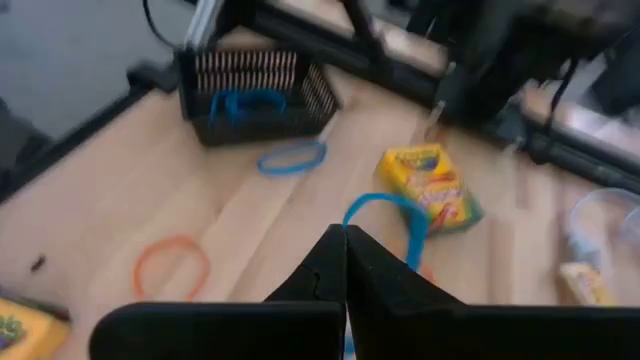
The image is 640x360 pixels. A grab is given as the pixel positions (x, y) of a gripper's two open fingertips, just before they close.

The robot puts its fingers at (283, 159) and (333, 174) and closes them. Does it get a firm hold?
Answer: No

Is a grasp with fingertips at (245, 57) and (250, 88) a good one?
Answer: Yes

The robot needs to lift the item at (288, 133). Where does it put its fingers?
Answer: [[293, 92], [339, 87]]

